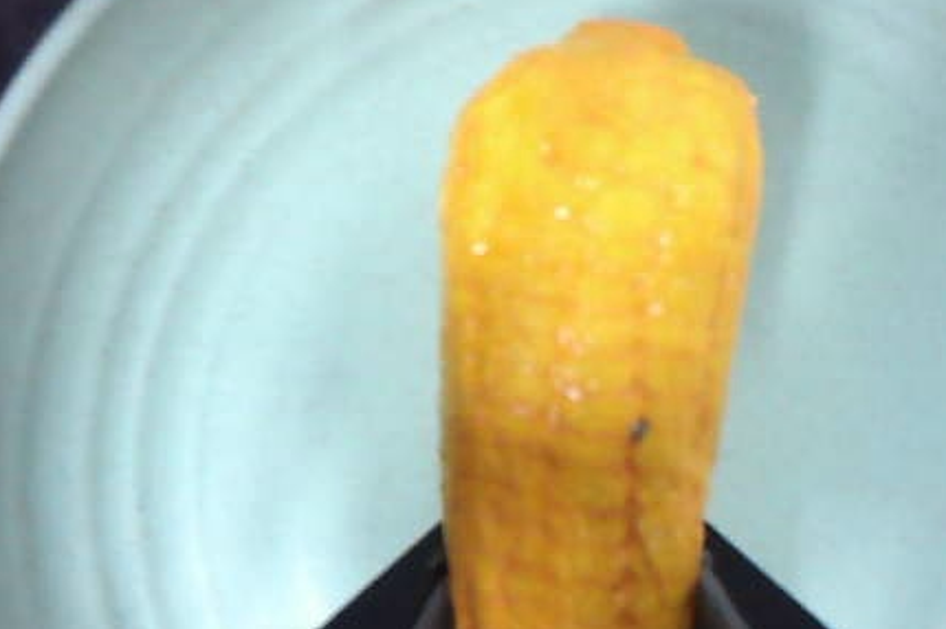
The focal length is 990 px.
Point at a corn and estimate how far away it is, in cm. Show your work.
Pixel: (601, 190)
Opposite edges: (445, 453), (713, 455)
Size in pixels = √((713 - 445)² + (455 - 453)²) = 268 px
Real size ≈ 2.9 cm
Distance = focal length × real size / size in pixels = 990 × 2.9 / 268 = 10.7 cm
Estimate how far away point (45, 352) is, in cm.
14.4
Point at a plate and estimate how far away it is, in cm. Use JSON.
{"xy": [166, 425], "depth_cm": 15.5}
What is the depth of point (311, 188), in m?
0.154
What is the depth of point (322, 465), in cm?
15.7
